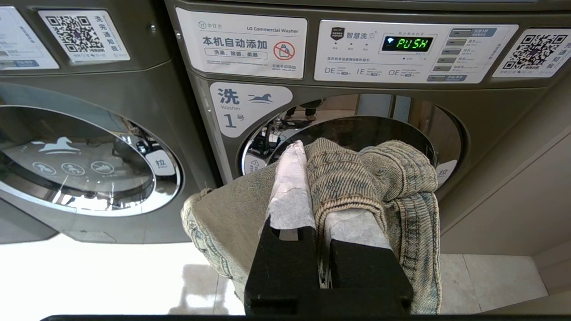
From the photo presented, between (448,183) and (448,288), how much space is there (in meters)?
0.577

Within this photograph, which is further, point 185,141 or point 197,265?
point 197,265

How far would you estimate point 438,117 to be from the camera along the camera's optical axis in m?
0.564

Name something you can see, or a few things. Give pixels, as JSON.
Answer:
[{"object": "faded denim garment", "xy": [352, 178]}]

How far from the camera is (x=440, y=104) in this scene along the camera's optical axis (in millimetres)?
527

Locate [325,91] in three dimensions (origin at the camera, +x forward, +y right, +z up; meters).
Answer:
(0.500, 0.066, 0.119)

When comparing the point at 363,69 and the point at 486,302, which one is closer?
the point at 363,69

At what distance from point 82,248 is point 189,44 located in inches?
44.37

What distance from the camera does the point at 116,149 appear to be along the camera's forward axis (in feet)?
2.268

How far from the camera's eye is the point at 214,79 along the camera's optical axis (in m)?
0.500

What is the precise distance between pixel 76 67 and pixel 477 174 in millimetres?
958

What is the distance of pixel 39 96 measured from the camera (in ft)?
1.783

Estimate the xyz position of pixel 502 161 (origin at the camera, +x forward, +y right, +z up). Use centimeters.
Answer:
(72.3, 53.9, -0.4)

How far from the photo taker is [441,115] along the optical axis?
55.6cm

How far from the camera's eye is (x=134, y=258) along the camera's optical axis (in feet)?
3.790

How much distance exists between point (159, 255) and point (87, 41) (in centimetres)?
92.7

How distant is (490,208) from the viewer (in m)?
0.861

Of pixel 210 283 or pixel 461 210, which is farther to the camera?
pixel 210 283
